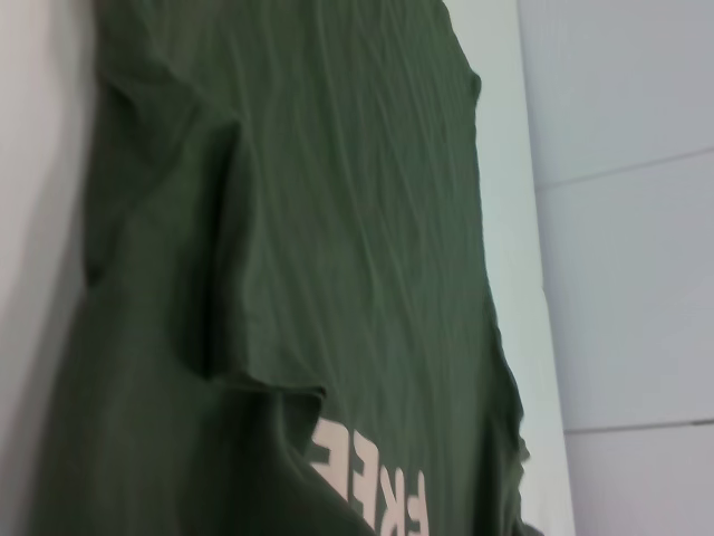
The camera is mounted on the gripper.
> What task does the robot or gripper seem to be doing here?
It seems to be handling or folding a piece of clothing.
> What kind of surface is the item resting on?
It is resting on a plain white surface.
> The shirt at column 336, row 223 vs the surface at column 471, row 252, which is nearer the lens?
I'd say the shirt at column 336, row 223.
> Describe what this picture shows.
A close view of a wrinkled dark green garment with pale printed letters, lying on a white surface beside pale panels with dark seams.
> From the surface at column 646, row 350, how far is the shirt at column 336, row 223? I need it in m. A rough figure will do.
It comes to 0.71 m.
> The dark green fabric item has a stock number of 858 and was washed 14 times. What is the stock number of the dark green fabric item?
Stock number 858
